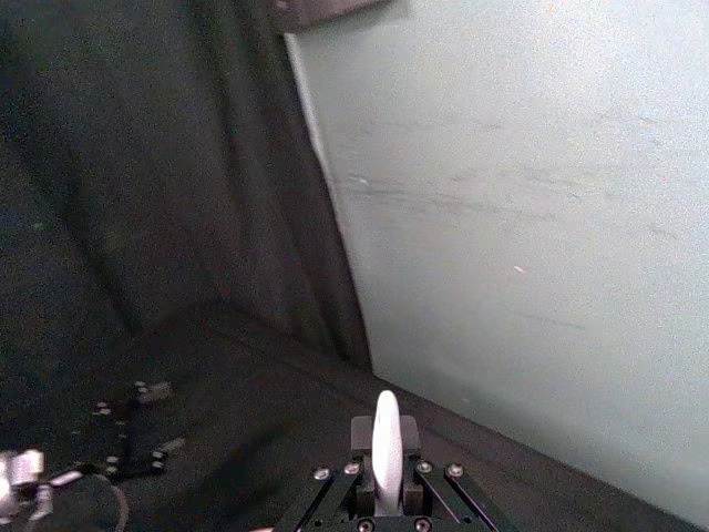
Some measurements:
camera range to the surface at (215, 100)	84 cm
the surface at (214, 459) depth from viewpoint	55 cm
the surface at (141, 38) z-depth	75 cm
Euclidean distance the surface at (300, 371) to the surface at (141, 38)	63 cm
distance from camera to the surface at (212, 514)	48 cm
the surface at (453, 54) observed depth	64 cm
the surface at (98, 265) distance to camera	82 cm
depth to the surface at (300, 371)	68 cm
